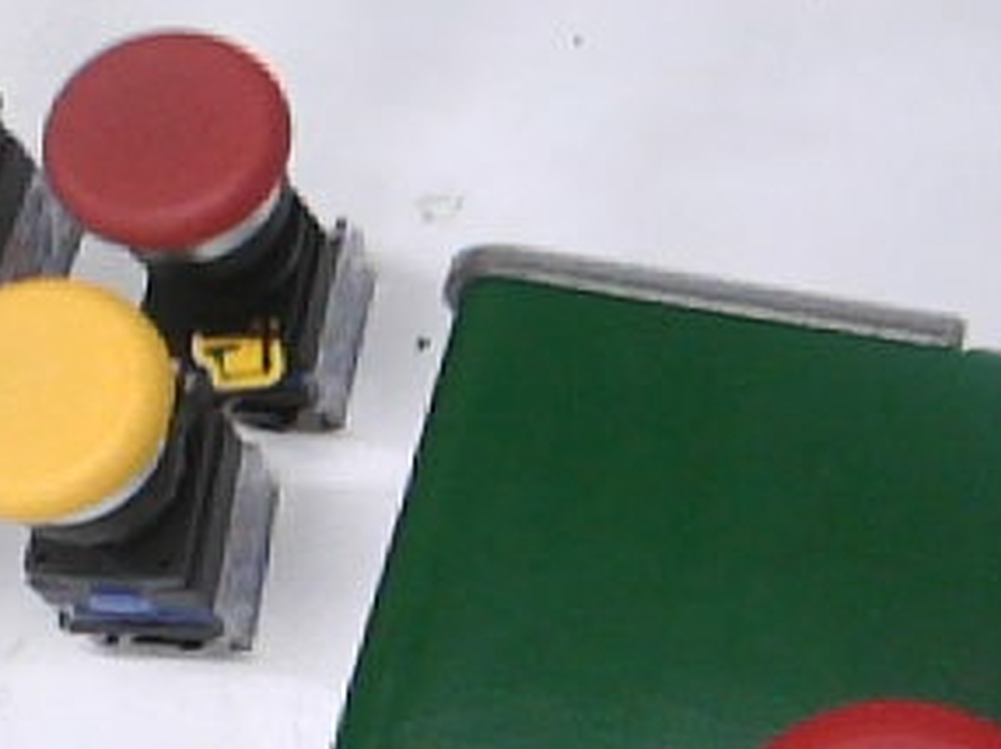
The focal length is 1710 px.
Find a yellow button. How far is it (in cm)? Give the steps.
Pixel: (43, 386)
Opposite edges: (15, 521), (68, 281)
Size in pixels = sqrt((68 - 15)^2 + (521 - 281)^2) = 246 px
True size: about 3.6 cm
Depth = focal length * true size / size in pixels = 1710 * 3.6 / 246 = 25.0 cm
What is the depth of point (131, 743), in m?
0.30
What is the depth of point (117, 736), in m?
0.30
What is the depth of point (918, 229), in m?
0.34
